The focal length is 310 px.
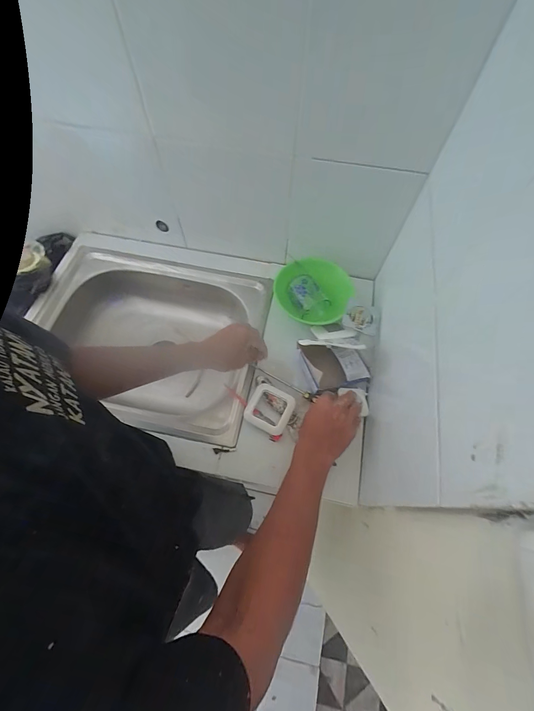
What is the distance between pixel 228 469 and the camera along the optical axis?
55.1 centimetres

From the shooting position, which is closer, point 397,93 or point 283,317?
point 397,93

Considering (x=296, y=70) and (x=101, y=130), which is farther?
(x=101, y=130)

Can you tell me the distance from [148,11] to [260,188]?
0.30m

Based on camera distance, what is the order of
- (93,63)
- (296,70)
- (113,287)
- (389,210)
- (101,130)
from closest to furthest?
(296,70) < (93,63) < (101,130) < (389,210) < (113,287)

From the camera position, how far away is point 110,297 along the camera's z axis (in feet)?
2.60

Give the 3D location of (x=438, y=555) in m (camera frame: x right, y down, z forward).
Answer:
(0.171, 0.199, 0.307)

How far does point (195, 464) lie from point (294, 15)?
1.907ft

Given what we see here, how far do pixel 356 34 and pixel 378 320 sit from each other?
46.1 centimetres

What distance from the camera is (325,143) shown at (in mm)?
484

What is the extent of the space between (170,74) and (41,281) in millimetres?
503

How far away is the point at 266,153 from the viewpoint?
0.55 metres

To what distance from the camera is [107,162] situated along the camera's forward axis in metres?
0.61

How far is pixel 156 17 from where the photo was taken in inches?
15.51

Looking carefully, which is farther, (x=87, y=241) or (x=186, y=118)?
(x=87, y=241)

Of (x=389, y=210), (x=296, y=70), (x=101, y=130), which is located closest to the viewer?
(x=296, y=70)

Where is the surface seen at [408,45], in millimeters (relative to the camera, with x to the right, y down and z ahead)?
(112, -245, 243)

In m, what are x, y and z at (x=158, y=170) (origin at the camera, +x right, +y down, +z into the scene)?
(-0.210, -0.360, 0.597)

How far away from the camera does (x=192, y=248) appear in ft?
2.54

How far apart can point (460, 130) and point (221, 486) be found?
2.438 ft

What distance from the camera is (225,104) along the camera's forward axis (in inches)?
18.52

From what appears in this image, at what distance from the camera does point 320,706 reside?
1.07 metres

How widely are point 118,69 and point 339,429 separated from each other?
64.9 centimetres
